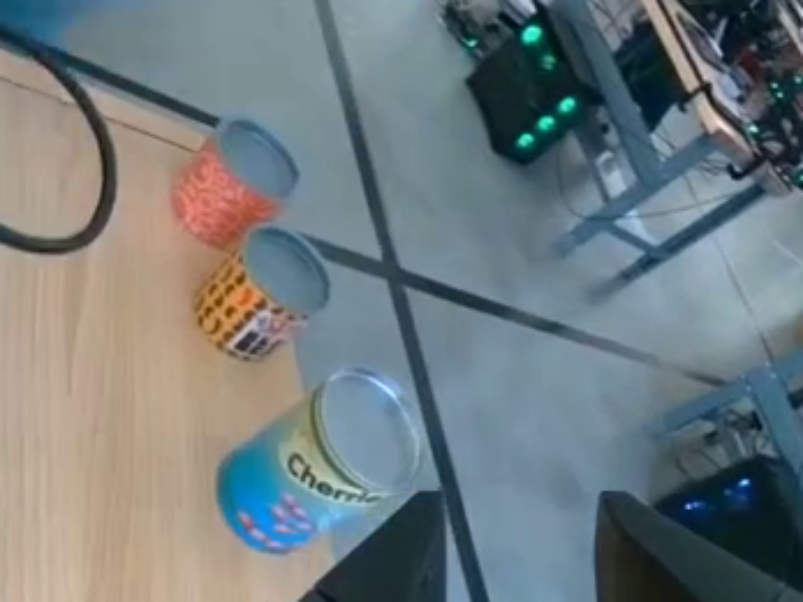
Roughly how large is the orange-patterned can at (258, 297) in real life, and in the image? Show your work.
True size ~ 8.4 cm
Opposite edges: (213, 343), (310, 246)
Size in the image = sqrt((310 - 213)**2 + (343 - 246)**2) = 137 px
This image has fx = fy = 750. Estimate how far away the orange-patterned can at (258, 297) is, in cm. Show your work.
Distance = focal length * true size / size in the image = 750 * 8.4 / 137 = 46.0 cm
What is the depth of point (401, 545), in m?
0.086
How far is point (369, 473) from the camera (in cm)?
35.9
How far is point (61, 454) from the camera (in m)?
0.354
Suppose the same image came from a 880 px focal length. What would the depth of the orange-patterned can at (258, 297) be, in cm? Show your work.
Distance = focal length * true size / size in the image = 880 * 8.4 / 137 = 54.0 cm
